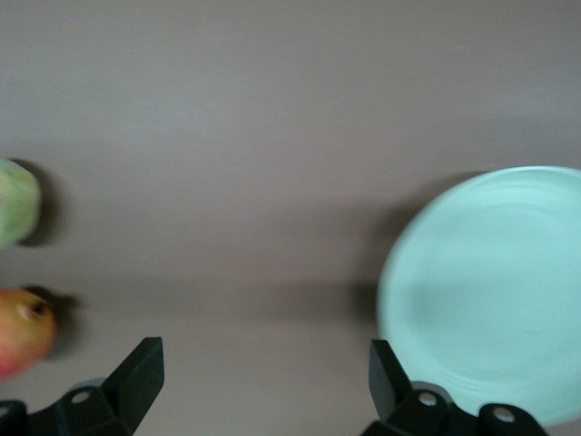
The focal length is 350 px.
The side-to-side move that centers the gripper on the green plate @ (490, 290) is 0.186 m to the right.
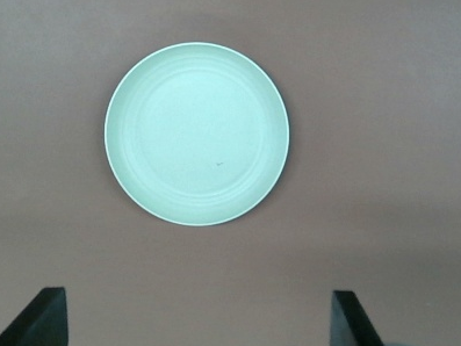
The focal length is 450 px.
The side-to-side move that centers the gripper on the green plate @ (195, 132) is 0.032 m to the left.
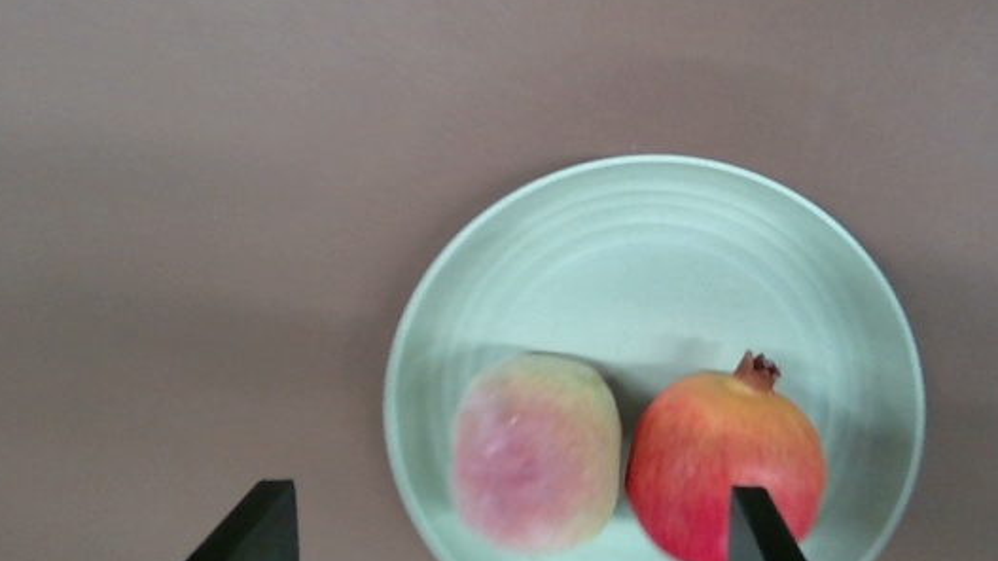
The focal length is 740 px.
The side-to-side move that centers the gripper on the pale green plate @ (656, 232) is 0.050 m to the right.
